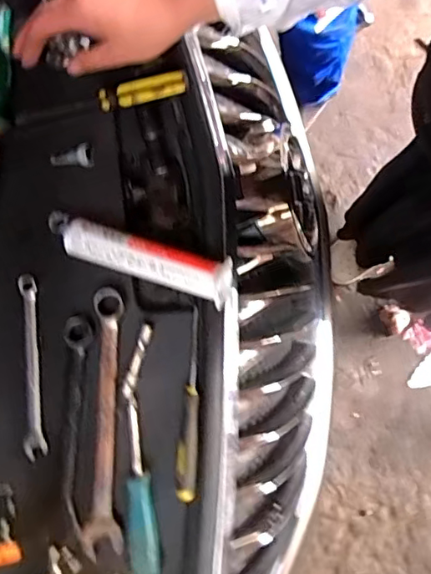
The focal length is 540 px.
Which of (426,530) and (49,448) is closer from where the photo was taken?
(49,448)

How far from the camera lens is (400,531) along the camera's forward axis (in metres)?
1.364

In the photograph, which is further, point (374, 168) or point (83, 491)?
point (374, 168)

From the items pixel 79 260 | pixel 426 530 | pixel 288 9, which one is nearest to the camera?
pixel 288 9

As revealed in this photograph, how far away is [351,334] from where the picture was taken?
1383 mm

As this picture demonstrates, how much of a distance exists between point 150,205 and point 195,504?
272 millimetres

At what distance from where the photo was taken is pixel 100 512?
505mm

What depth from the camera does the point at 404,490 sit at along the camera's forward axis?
135.0cm

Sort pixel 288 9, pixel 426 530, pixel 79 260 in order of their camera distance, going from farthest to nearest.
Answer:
1. pixel 426 530
2. pixel 79 260
3. pixel 288 9

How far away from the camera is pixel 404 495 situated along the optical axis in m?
1.349

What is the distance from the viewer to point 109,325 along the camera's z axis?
19.53 inches

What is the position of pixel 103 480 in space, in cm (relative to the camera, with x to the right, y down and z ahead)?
(-9.2, 16.0, 50.3)

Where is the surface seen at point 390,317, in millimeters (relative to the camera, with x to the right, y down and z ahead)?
(447, 74, 1347)

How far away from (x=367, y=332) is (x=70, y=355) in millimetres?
1012

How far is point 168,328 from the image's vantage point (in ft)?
1.656

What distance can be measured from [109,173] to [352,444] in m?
1.097

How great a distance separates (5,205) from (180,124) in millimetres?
181

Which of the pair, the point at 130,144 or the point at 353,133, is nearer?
the point at 130,144

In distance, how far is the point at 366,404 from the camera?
4.452ft

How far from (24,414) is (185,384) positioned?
145mm

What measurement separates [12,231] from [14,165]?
62 millimetres

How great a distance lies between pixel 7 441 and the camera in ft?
1.717

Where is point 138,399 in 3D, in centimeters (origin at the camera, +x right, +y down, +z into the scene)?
(-6.4, 9.4, 49.9)
